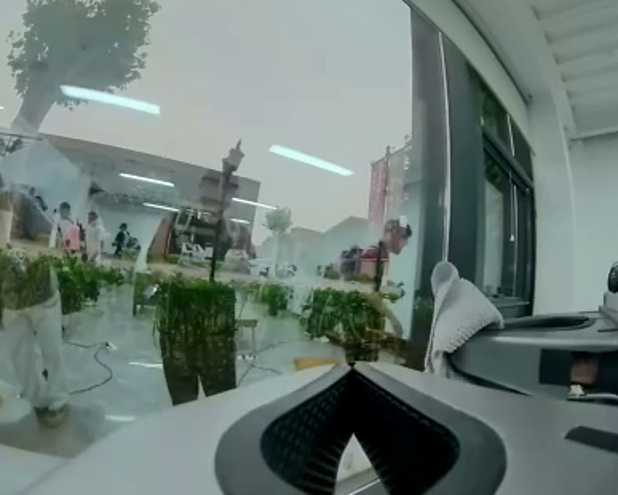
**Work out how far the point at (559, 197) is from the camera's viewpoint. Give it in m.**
~1.052 m

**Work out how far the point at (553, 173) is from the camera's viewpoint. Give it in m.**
~1.082 m

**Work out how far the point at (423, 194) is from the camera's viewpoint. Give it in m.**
~0.923 m

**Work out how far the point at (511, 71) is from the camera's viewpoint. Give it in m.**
~1.023 m

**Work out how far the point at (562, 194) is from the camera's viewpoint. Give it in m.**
~1.034 m

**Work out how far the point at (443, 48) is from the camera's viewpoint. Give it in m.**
~0.892 m

